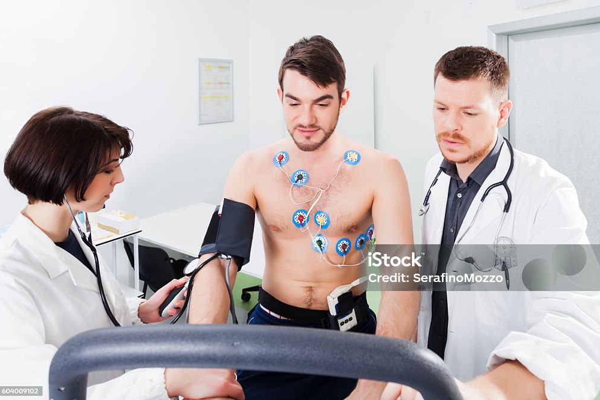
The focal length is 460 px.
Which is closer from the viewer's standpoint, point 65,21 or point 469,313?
point 469,313

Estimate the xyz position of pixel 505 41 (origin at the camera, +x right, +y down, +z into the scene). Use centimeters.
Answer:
(143, -111, 323)

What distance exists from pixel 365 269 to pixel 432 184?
1.18ft

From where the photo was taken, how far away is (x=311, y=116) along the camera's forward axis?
1.35m

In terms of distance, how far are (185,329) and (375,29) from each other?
3923mm

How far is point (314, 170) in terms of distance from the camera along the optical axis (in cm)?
150

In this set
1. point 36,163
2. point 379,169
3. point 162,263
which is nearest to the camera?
point 36,163

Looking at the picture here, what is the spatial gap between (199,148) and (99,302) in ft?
10.0

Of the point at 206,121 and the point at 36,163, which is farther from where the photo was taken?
the point at 206,121

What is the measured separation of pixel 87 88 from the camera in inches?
130

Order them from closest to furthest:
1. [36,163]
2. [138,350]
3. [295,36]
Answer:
[138,350]
[36,163]
[295,36]

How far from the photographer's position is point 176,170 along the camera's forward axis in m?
4.06

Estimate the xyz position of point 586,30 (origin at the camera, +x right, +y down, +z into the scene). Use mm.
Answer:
(1794, -1059, 2899)

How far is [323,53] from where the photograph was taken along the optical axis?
135cm

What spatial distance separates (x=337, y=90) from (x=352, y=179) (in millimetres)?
280

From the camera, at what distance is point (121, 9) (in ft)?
11.4

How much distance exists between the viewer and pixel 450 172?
1.42 m

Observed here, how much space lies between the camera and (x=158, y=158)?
388 centimetres

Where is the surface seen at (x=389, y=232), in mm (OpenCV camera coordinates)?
(256, 92, 1325)

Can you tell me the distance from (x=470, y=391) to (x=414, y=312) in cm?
54

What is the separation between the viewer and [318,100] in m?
1.34

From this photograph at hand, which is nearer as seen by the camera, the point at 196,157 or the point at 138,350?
the point at 138,350

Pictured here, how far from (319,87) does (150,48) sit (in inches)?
112
